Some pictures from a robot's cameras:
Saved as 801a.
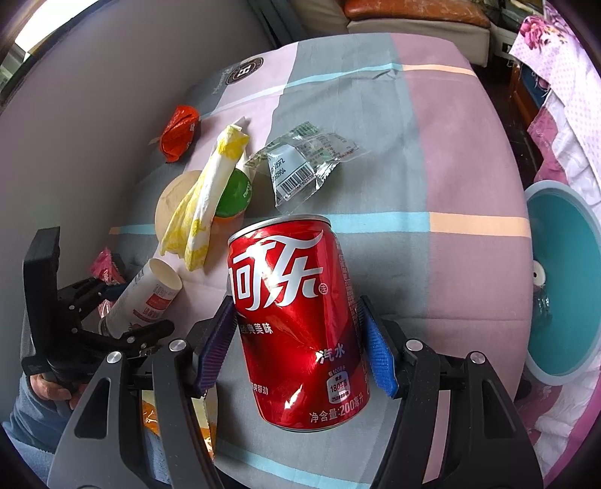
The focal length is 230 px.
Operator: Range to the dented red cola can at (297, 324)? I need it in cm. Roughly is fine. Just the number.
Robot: 8
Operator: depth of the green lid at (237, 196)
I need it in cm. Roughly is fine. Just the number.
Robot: 18
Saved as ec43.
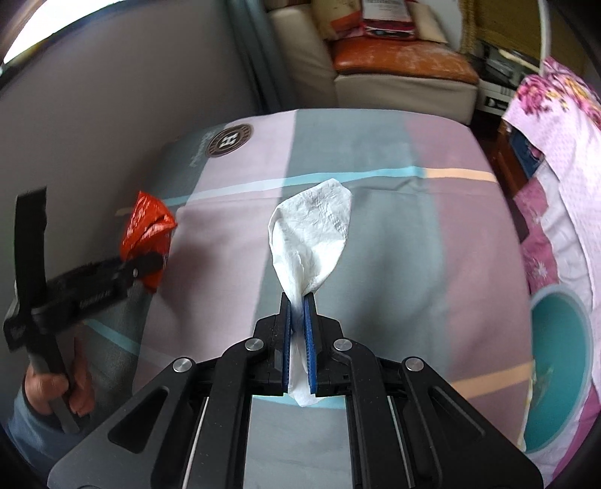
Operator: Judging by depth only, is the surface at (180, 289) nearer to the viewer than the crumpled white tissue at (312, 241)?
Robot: no
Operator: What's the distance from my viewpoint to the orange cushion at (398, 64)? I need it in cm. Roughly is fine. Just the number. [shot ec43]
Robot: 63
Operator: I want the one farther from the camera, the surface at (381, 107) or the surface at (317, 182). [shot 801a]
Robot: surface at (381, 107)
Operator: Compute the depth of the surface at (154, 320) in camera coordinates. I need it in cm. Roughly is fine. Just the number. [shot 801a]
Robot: 19
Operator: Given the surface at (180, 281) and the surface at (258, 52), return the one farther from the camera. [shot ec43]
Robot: surface at (258, 52)
